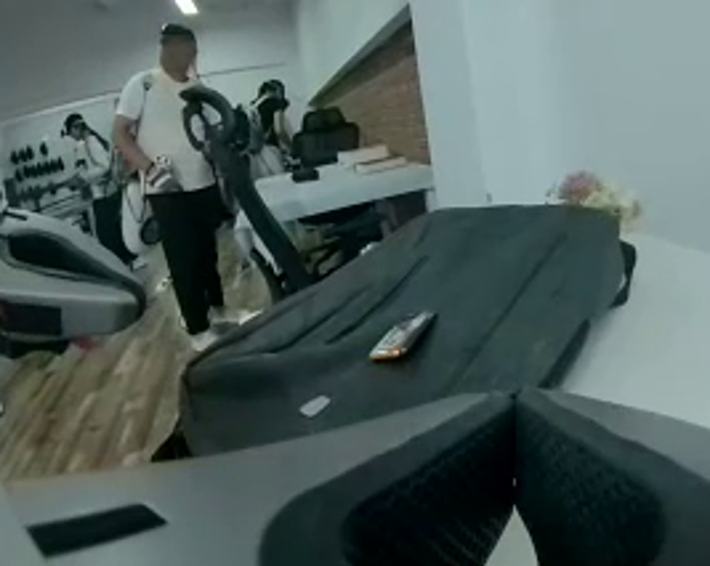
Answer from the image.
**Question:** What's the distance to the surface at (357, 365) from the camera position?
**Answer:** roughly 369 mm

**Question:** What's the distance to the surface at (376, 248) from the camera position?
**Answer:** roughly 548 mm

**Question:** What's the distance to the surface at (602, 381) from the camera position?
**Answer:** roughly 288 mm

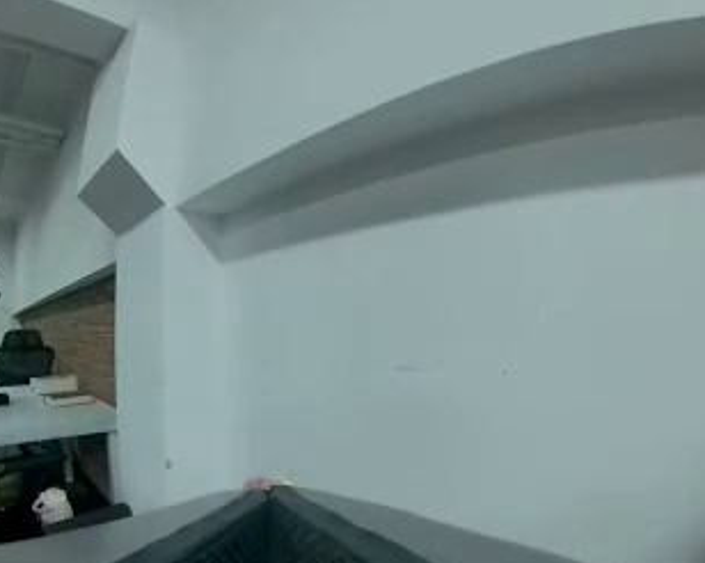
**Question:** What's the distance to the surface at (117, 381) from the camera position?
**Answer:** roughly 965 mm

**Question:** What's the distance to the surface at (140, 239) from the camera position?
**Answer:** roughly 928 mm

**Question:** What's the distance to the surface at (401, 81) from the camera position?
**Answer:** roughly 528 mm

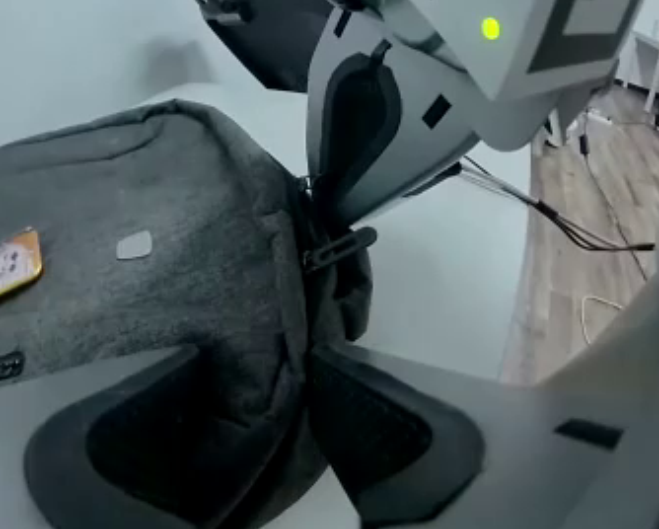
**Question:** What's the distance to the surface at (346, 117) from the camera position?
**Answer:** roughly 143 mm

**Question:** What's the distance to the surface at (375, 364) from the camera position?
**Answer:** roughly 101 mm

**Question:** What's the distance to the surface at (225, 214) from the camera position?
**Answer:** roughly 146 mm

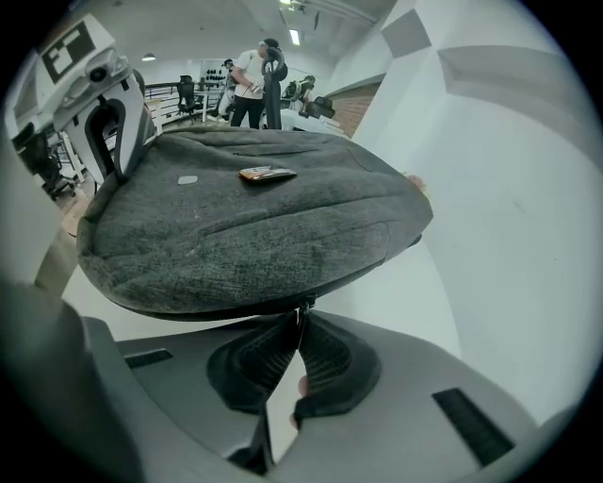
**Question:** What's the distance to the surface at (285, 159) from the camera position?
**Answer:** roughly 221 mm

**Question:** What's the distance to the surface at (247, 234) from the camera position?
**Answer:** roughly 86 mm

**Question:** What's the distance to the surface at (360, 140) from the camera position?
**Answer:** roughly 739 mm

